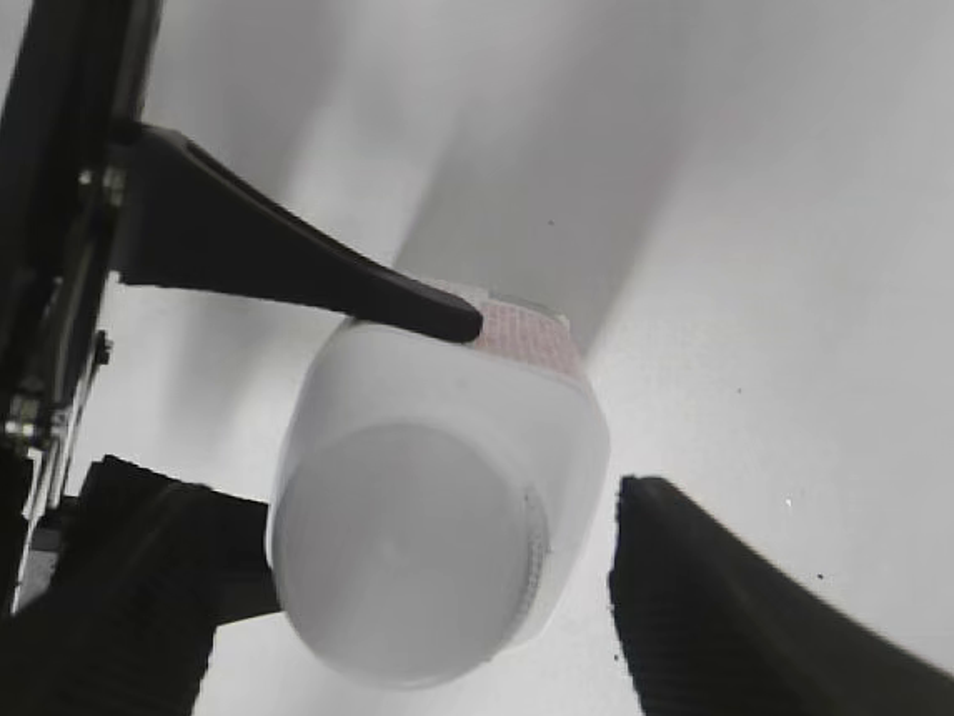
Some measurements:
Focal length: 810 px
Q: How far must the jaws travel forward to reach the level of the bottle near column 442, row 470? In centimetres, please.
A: 0.6
